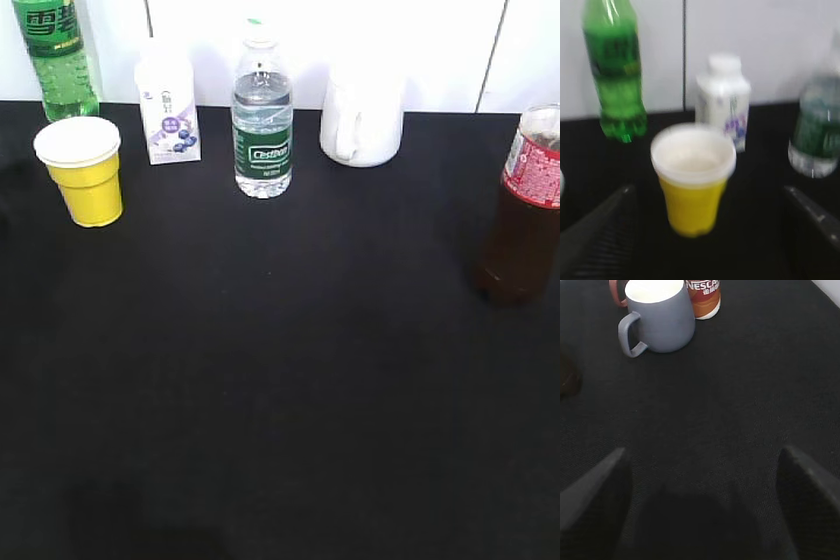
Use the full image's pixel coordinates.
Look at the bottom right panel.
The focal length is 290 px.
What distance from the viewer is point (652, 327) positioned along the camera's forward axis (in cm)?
22.5

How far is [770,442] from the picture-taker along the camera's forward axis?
0.194 metres

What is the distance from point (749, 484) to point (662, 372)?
11.6 centimetres

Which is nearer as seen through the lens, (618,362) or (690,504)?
(690,504)

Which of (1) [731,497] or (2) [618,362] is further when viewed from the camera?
(2) [618,362]

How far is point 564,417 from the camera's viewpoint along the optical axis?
22.5cm

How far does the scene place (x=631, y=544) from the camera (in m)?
0.171

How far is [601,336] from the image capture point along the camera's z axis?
27.0cm

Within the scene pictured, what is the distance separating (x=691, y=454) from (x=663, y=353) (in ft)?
0.330

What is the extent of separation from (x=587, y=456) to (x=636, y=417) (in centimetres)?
4.2

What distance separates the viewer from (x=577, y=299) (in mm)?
307

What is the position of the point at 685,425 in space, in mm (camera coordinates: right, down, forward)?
(-10, 4, 209)

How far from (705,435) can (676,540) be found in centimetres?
6.9

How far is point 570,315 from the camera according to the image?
293 mm

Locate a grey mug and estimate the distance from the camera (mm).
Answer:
(660, 316), 217 mm

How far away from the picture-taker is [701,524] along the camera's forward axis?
0.564 feet

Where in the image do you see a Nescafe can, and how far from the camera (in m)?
(704,297), 0.246 m

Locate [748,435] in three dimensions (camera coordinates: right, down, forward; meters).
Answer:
(0.034, 0.011, 0.199)
